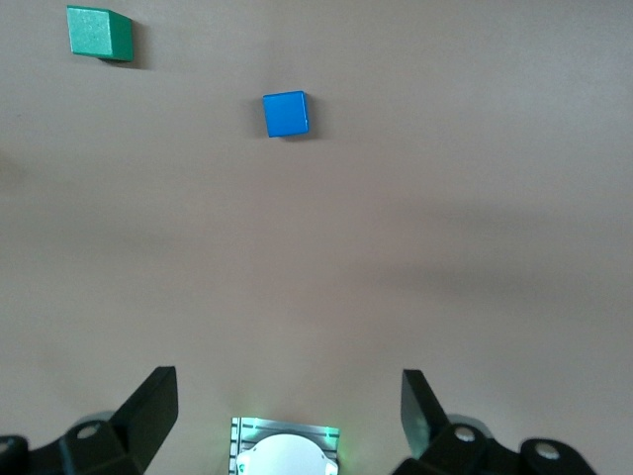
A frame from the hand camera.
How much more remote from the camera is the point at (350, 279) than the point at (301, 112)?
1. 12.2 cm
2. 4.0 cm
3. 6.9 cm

1. 12.2 cm

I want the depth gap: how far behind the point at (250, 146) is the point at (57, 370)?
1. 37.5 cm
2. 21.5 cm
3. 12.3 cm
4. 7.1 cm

3. 12.3 cm

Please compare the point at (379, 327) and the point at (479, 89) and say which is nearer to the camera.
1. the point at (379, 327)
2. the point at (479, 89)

2. the point at (479, 89)

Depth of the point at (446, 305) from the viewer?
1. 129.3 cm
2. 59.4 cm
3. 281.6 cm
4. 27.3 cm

2. 59.4 cm

